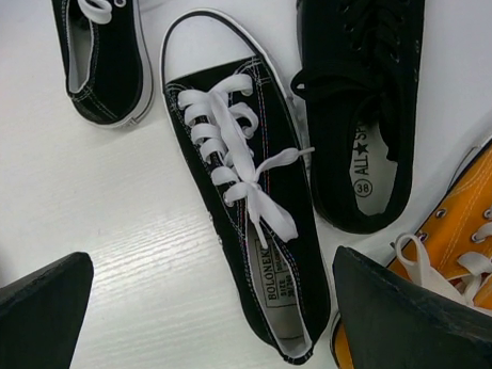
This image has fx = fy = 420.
Prompt: Sweeping sideways from the photo's centre, which direction gets you to the edge without ever passing the orange shoe, left or right?
Response: Left

Prompt: From the wrist camera's view, on which side of the gripper, left or right, could another object sit while sharing the orange shoe's side?
Response: Right

